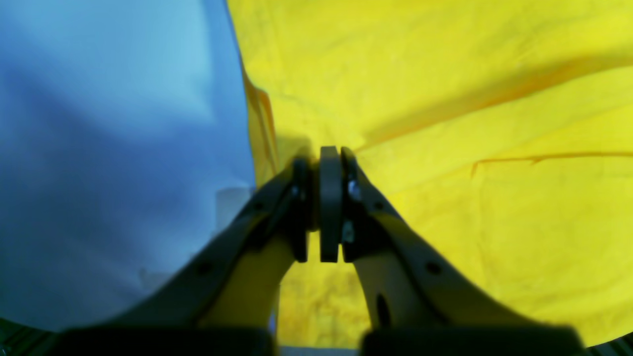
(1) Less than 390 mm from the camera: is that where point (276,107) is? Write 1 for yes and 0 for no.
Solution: 1
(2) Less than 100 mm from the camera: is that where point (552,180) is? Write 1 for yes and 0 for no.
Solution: 0
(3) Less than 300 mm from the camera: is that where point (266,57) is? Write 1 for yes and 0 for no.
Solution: 1
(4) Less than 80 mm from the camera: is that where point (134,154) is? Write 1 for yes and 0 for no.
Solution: 0
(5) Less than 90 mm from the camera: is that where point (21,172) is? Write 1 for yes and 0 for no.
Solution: 0
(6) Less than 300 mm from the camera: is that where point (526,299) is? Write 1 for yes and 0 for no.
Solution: 1
